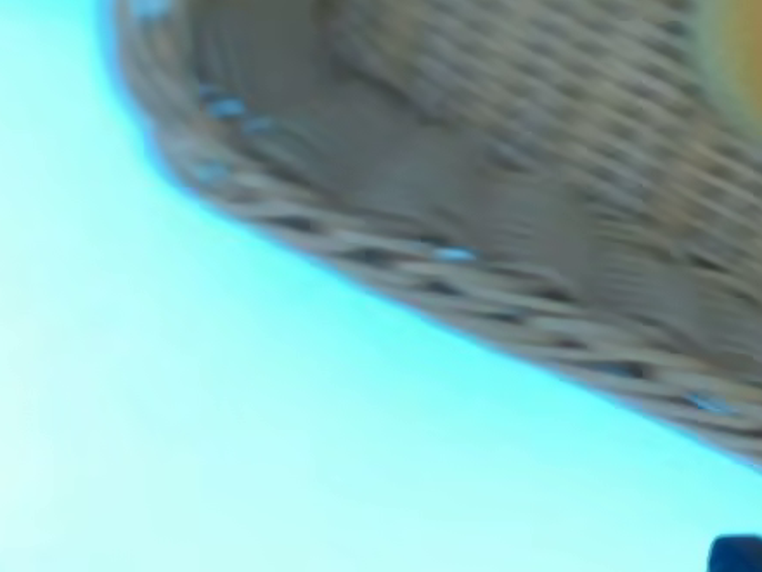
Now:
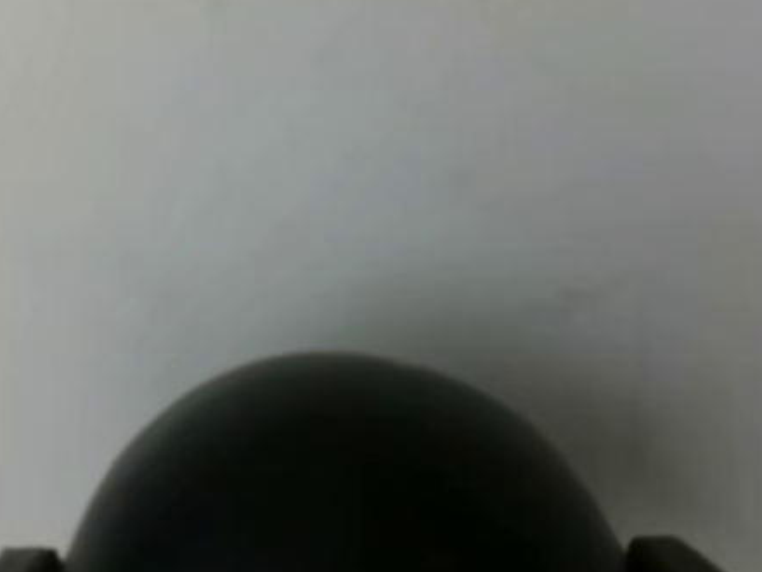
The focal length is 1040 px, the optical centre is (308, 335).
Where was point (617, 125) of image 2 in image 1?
out of view
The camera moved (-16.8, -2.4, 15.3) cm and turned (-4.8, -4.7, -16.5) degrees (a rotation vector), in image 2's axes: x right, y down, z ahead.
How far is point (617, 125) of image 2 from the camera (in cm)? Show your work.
Same point in image 1: out of view, so can't triangulate
Depth by eye ≈ 13.1 cm
